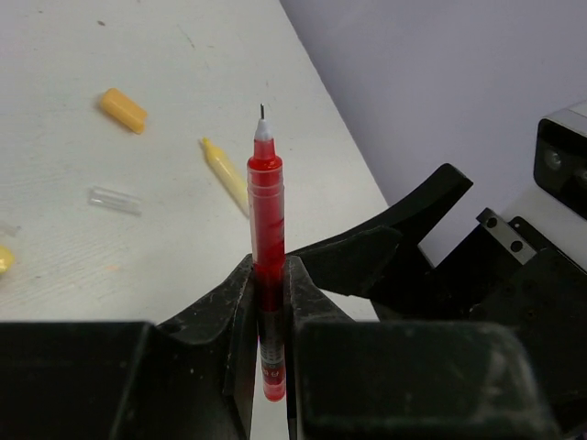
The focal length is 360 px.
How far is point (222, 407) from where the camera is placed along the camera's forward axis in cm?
6.9

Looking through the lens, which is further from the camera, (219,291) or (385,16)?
(385,16)

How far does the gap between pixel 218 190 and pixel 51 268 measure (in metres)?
0.181

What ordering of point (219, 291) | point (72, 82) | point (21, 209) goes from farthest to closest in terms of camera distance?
point (72, 82) → point (21, 209) → point (219, 291)

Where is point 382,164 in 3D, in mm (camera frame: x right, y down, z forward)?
(187, -115, 701)

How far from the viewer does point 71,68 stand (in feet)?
1.075

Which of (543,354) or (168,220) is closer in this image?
(543,354)

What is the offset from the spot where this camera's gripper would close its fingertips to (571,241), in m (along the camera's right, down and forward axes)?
(0.135, -0.008, 0.013)

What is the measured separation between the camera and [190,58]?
441mm

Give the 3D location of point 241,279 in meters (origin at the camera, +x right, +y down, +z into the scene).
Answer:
(-0.014, 0.018, 0.113)

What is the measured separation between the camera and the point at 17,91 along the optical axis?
0.947 feet

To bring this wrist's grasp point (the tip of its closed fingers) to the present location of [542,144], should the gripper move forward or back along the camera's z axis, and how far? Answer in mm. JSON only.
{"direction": "forward", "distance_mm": 18}

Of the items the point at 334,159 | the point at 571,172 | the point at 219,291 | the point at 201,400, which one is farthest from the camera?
the point at 334,159

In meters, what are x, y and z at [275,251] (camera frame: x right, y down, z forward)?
(-0.003, 0.008, 0.107)

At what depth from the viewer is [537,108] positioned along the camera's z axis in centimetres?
53.9

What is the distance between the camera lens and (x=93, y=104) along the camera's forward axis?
0.330 meters

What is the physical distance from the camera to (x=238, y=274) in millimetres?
118

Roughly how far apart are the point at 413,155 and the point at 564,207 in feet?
1.699

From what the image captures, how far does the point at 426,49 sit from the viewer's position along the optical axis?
1.964 ft

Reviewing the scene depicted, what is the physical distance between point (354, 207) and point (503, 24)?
35.1 cm

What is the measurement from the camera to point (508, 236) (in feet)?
0.601

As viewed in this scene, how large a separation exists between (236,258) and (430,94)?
46.1 cm

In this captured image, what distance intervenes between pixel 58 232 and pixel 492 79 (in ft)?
2.034

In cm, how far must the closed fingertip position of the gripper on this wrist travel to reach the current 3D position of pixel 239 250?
24.2

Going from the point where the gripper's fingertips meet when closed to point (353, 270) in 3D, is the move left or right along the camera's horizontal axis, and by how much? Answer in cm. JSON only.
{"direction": "right", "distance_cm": 4.6}

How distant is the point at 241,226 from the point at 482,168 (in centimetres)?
44.4

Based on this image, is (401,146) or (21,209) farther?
(401,146)
